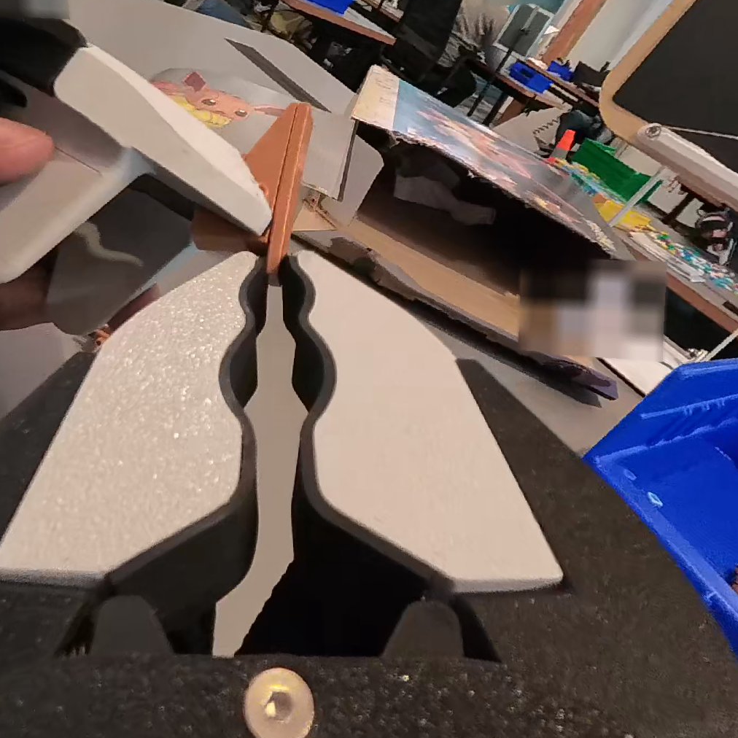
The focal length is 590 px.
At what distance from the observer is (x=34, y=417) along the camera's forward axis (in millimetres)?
78

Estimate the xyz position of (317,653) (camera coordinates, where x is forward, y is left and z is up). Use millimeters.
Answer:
(201, 19, -90)

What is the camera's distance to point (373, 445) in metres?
0.083

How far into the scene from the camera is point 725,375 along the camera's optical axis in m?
0.314

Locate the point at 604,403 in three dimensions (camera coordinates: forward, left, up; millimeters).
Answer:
(472, -168, -21)

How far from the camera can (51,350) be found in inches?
8.73

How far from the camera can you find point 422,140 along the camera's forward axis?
0.455 meters

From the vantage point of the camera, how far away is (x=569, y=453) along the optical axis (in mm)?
87

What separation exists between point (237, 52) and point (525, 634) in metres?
0.777

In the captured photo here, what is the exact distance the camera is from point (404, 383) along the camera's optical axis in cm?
9.4

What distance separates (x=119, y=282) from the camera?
159 millimetres

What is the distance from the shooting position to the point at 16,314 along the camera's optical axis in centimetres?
15.8

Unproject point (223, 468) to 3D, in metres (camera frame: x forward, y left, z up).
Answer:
(0.076, 0.019, -0.012)
